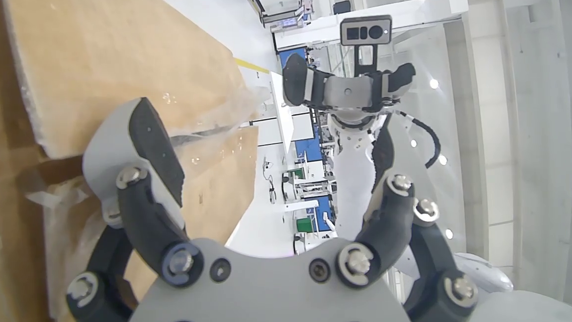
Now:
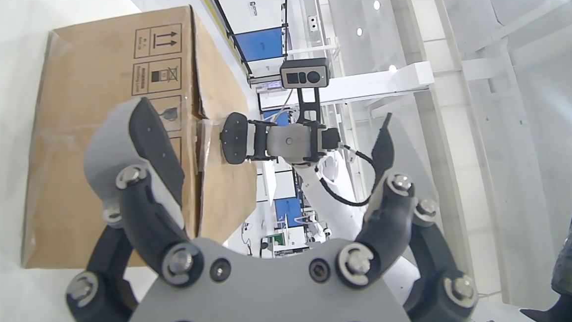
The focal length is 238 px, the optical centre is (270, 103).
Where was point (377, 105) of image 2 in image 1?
[401, 38]
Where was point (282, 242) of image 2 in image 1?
[302, 176]
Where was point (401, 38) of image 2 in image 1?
out of view
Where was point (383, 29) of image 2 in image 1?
out of view
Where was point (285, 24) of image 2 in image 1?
out of view
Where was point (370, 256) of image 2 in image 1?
on the gripper
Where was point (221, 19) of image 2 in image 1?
out of view
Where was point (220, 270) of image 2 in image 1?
on the gripper
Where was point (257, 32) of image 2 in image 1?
out of view
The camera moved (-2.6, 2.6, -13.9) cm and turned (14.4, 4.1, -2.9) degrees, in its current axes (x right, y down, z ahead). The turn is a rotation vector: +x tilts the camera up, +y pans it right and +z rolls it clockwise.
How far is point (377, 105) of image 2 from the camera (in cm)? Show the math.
Match in image 1: (401, 38)
Lens distortion: small
With the camera's turn undone = (401, 38) rotated by (-14.4, -4.1, 2.9) degrees = (377, 106)
Shift in y = 106 - 105 = 1 px, too small to triangulate
Depth by eye ≈ 628.8 cm
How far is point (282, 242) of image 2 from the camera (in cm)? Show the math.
Match in image 1: (302, 176)
Lens distortion: small
With the camera's turn undone = (302, 176) rotated by (-14.4, -4.1, 2.9) degrees = (282, 249)
Shift in y = 249 - 242 = 7 px, too small to triangulate
Depth by eye ≈ 444.8 cm
